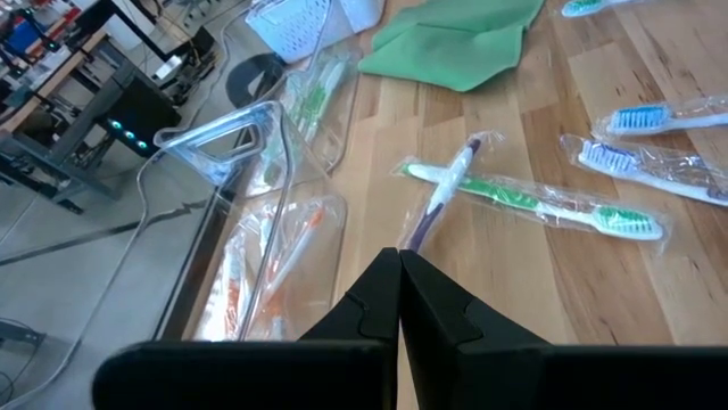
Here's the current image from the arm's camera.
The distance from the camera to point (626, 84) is 26.0 centimeters.
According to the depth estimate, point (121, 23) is 350.2 centimeters from the camera.
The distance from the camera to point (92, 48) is 291.3 centimeters.
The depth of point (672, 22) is 27.0 centimeters.
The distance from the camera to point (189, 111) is 328.8 centimeters.
